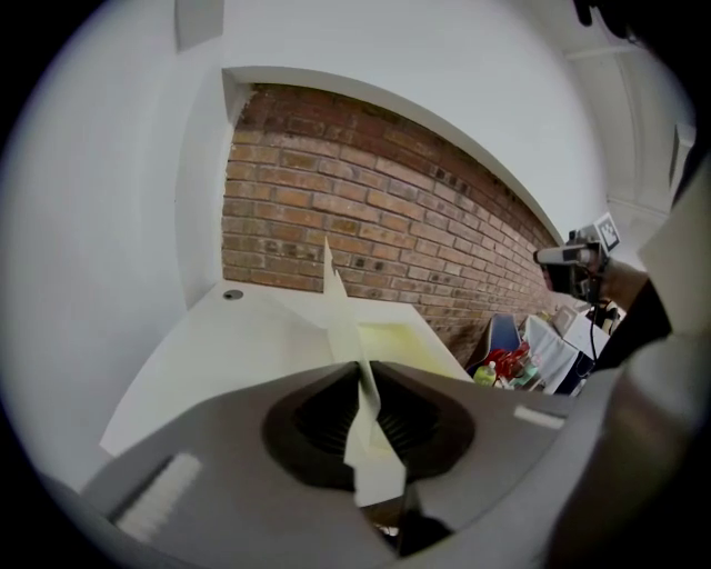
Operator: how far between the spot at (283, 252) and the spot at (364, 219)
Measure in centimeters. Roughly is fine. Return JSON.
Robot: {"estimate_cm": 31}
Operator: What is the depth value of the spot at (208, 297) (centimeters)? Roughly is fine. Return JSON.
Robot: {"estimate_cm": 43}
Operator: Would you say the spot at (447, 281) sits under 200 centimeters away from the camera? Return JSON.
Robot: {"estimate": true}
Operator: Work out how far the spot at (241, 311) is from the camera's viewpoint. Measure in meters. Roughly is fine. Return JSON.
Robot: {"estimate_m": 0.43}
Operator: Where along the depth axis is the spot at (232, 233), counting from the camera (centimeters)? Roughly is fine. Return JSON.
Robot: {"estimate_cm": 49}
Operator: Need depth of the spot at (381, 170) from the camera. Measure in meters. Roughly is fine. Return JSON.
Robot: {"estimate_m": 0.50}
